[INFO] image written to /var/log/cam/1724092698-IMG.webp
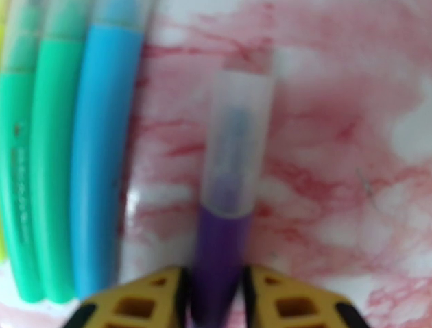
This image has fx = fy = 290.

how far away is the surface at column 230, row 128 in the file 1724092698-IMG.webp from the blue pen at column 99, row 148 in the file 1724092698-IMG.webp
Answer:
About 3.4 cm.
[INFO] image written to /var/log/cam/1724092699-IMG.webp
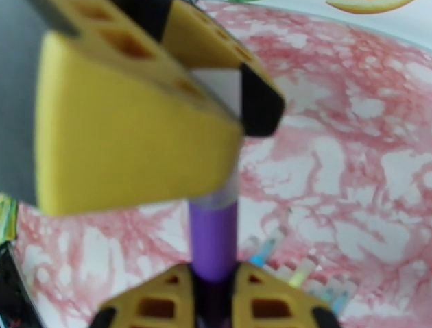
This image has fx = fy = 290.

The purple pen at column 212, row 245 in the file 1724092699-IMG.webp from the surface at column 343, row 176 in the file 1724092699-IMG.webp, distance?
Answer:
About 26.8 cm.
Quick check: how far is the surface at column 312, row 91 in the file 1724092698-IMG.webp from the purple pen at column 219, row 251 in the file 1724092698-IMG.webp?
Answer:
About 5.2 cm.
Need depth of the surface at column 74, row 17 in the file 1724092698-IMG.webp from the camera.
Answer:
About 6.1 cm.
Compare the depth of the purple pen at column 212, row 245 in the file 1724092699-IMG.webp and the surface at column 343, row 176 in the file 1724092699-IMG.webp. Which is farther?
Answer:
The surface at column 343, row 176 in the file 1724092699-IMG.webp.
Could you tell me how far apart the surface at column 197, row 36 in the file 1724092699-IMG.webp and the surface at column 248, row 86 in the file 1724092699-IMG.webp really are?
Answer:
About 2.7 cm.
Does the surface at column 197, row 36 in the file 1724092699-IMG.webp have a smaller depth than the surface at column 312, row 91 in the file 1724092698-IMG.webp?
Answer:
No.
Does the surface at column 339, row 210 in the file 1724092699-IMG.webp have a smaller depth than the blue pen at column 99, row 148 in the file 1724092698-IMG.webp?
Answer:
No.
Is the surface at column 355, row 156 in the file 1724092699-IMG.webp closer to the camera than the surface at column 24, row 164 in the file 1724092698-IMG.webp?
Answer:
No.
